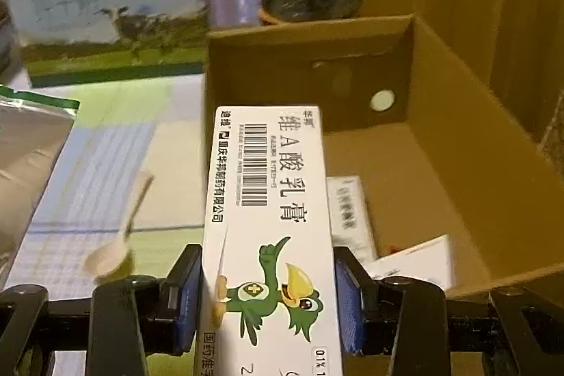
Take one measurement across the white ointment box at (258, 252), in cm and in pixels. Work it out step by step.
Real span ~ 3.5 cm
Edge pixels: (203, 253), (333, 252)
Apparent span = sqrt((333 - 203)**2 + (253 - 252)**2) = 130 px
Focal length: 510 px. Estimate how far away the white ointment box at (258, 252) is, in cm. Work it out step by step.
Depth = focal length * real span / apparent span = 510 * 3.5 / 130 = 13.7 cm
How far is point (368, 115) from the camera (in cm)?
55.2
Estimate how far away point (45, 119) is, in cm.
21.8
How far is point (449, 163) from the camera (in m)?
0.454
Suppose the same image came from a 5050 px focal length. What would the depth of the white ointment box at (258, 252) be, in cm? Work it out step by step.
Depth = focal length * real span / apparent span = 5050 * 3.5 / 130 = 136.0 cm
